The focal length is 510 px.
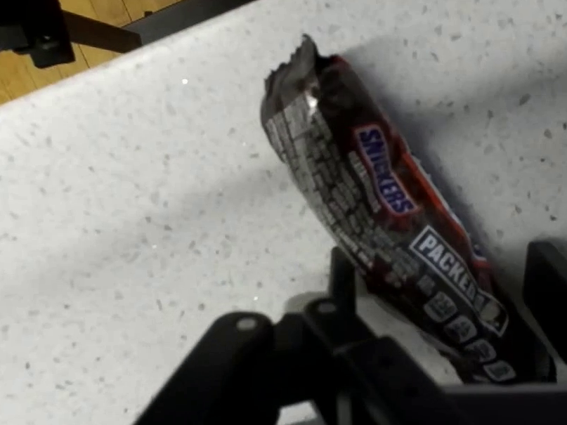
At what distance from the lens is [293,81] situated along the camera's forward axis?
0.134 metres

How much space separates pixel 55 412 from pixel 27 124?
0.346ft

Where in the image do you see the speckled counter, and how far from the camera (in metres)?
[69,251], 0.185 metres

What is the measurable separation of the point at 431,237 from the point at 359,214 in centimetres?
2.3

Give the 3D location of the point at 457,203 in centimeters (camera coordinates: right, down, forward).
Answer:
(5.6, -0.3, 16.1)

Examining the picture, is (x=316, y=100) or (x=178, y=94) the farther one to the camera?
(x=178, y=94)

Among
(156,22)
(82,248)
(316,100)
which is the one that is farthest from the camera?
(156,22)

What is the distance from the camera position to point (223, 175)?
171mm

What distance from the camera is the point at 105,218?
0.180 metres

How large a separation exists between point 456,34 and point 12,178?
0.150 meters

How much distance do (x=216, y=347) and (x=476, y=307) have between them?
76 mm

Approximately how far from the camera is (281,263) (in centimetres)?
17.5

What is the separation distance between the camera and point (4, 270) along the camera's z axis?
191mm

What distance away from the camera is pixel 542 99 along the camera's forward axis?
0.490 feet

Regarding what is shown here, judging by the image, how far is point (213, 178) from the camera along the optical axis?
0.562ft

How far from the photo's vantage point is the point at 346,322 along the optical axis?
4.59 inches

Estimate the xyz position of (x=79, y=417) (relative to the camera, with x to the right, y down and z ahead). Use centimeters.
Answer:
(-7.5, 7.7, 20.2)
